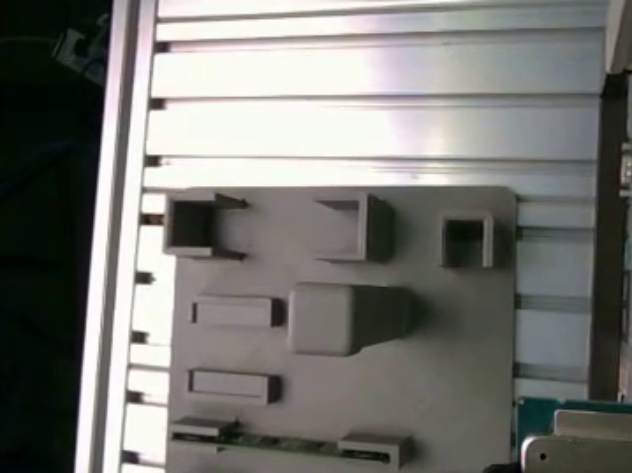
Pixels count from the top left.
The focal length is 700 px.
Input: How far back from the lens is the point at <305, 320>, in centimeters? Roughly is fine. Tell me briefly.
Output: Roughly 29 cm from the viewpoint.
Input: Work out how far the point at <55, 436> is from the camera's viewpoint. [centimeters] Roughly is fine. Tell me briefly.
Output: The depth is 145 cm.
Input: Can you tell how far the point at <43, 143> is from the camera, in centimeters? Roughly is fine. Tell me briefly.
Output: Roughly 153 cm.
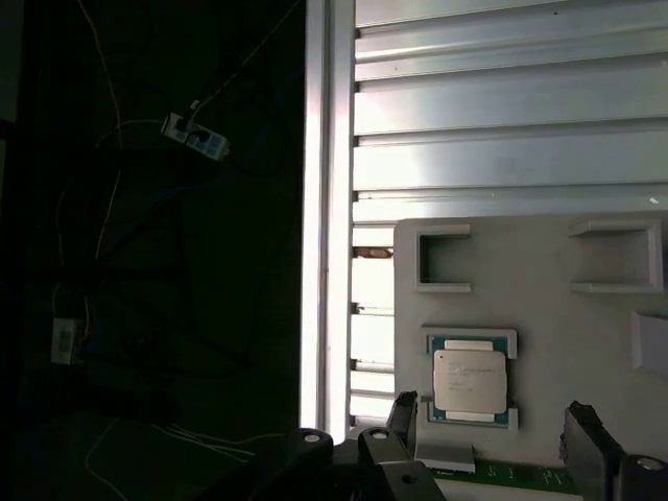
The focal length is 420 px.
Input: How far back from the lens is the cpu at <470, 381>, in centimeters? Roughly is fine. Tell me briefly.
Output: Roughly 25 cm from the viewpoint.
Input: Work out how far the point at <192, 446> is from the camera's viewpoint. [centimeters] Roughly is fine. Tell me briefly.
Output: The depth is 121 cm.
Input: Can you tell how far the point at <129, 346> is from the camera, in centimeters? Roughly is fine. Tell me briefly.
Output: Roughly 127 cm.
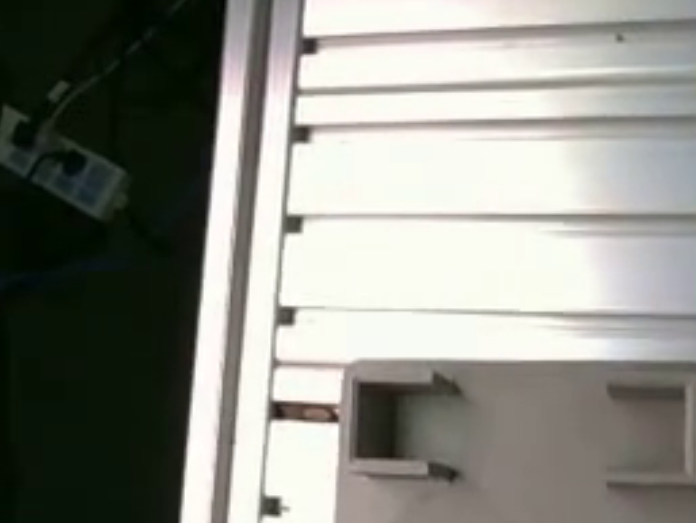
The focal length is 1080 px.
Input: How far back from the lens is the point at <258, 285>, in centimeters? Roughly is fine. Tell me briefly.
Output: Roughly 46 cm from the viewpoint.
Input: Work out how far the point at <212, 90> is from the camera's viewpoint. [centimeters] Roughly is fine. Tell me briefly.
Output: The depth is 144 cm.
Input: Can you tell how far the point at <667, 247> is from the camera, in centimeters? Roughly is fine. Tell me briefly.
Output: Roughly 42 cm.
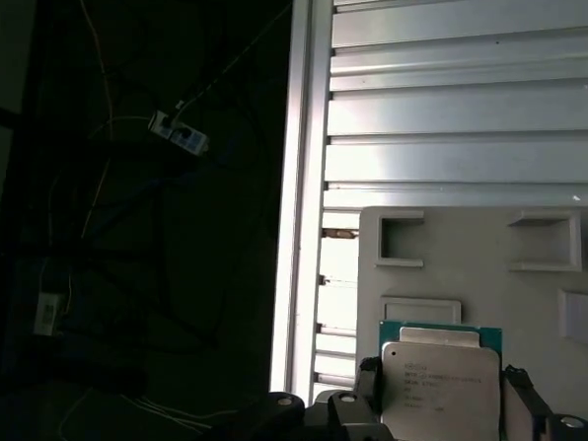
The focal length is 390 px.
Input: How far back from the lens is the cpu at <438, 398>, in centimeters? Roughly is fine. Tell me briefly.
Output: Roughly 15 cm from the viewpoint.
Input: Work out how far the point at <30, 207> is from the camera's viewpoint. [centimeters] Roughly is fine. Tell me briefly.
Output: The depth is 145 cm.
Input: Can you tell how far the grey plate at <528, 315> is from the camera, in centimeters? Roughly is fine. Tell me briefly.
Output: Roughly 28 cm.
